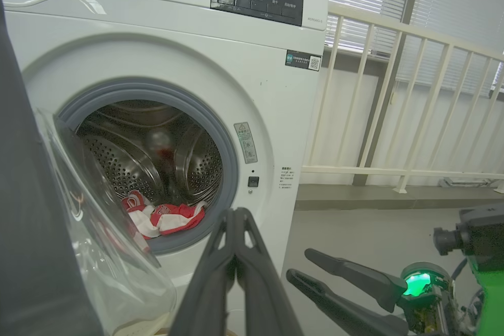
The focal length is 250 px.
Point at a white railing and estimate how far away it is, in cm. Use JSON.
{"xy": [498, 154], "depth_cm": 179.8}
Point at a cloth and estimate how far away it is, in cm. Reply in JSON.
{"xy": [167, 218], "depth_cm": 53.0}
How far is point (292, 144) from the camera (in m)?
0.463
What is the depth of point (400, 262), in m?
1.075
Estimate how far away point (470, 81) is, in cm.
151.1
